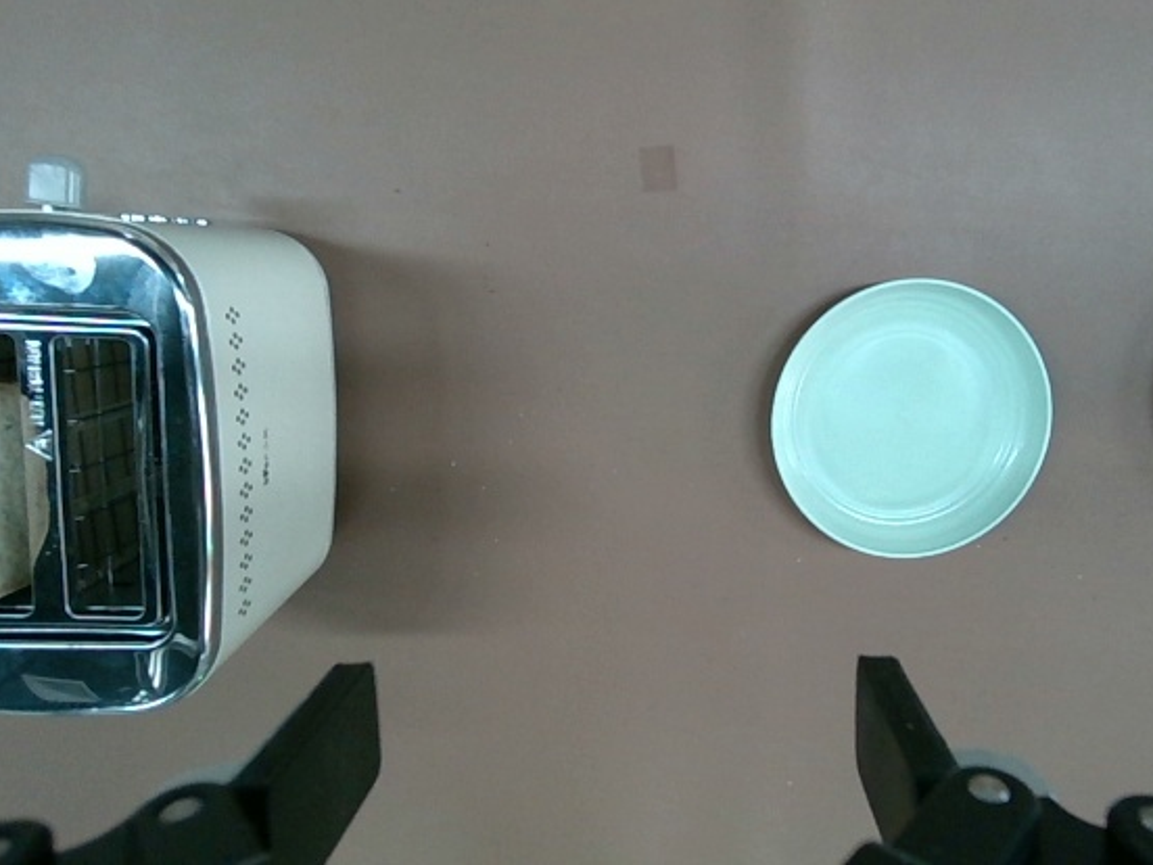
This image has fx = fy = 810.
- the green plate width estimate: 20.0 centimeters
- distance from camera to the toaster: 37.8 centimeters
